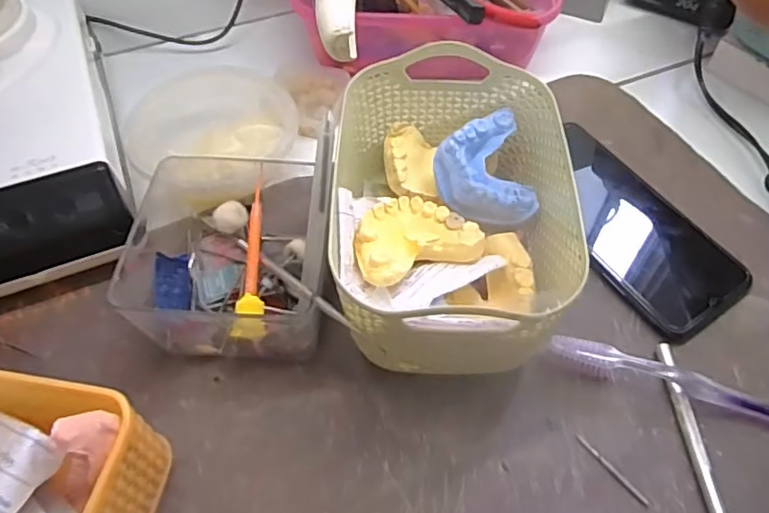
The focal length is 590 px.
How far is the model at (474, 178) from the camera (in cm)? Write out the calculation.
Edge pixels: (472, 120), (503, 231)
Actual size ≈ 6.8 cm
Size in the image = √((503 − 472)² + (231 − 120)²) = 115 px
Distance from the camera = focal length × actual size / size in the image = 590 × 6.8 / 115 = 34.9 cm
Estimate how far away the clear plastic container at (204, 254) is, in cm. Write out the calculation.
Edge pixels: (112, 306), (331, 122)
Actual size ≈ 15.5 cm
Size in the image = √((331 − 112)² + (306 − 122)²) = 286 px
Distance from the camera = focal length × actual size / size in the image = 590 × 15.5 / 286 = 32.0 cm
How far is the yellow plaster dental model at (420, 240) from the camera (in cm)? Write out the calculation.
Edge pixels: (355, 262), (480, 227)
Actual size ≈ 6.9 cm
Size in the image = √((480 − 355)² + (262 − 227)²) = 130 px
Distance from the camera = focal length × actual size / size in the image = 590 × 6.9 / 130 = 31.3 cm
